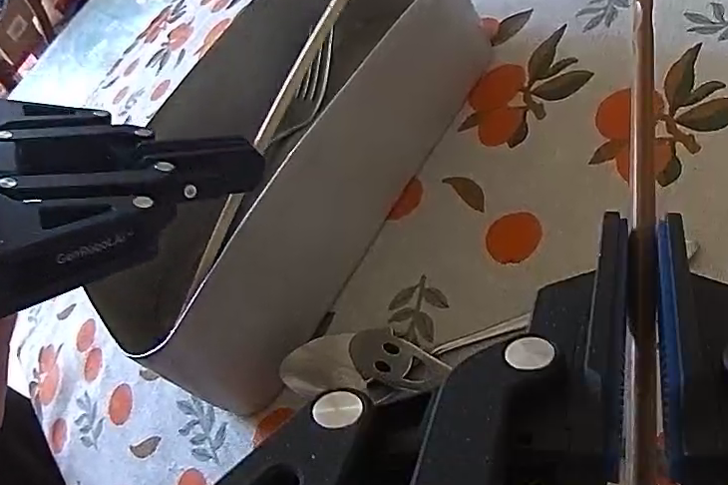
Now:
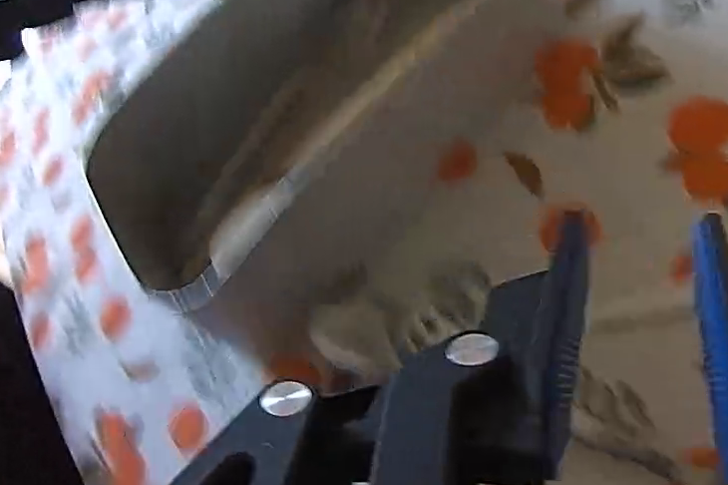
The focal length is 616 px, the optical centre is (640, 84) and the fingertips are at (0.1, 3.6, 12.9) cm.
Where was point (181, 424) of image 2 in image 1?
out of view
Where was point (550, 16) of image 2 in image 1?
[476, 48]
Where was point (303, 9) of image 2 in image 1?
[258, 97]
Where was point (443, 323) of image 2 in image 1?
[402, 344]
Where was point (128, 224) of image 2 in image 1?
[117, 313]
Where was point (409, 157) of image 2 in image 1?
[360, 203]
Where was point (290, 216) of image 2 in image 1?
[245, 258]
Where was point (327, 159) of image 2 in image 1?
[272, 200]
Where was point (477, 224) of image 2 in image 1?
[426, 248]
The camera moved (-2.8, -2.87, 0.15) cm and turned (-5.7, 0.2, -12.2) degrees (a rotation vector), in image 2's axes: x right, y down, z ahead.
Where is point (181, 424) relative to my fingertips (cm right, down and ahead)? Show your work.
Match in image 1: out of view, so can't triangulate
Depth by eye ≈ 15.7 cm
Right of the camera ≈ -17.5 cm
Down from the camera ≈ 12.9 cm
Offset = (right, down, depth) − fingertips = (-17.5, 12.9, 15.7) − (0.1, 3.6, 12.9) = (-17.6, 9.3, 2.8) cm
Would the fingertips close on that exact spot? no
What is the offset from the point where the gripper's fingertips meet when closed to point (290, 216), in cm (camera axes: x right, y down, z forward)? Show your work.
Match in image 1: (245, 258)
Lens distortion: noticeable, but triangulation still works here
With the camera's turn undone = (245, 258) rotated by (5.7, -0.2, 12.2) degrees = (227, 109)
Shift in y = 109 − 216 = -107 px
Pixels from centre = 109 − 84 = 25 px
Depth = (focal length × move down − pixels from centre × move ahead) ÷ shift = (616 × (-2.87) − 25 × 0.15) ÷ (-107) = (-1767.92 − 3.75) ÷ (-107) = -1771.67 ÷ (-107) = 16.6 cm
Right of the camera ≈ -10.9 cm
Down from the camera ≈ 4.1 cm
Offset = (right, down, depth) − fingertips = (-10.9, 4.1, 16.6) − (0.1, 3.6, 12.9) = (-11.0, 0.5, 3.7) cm
Would the fingertips close on that exact spot? no
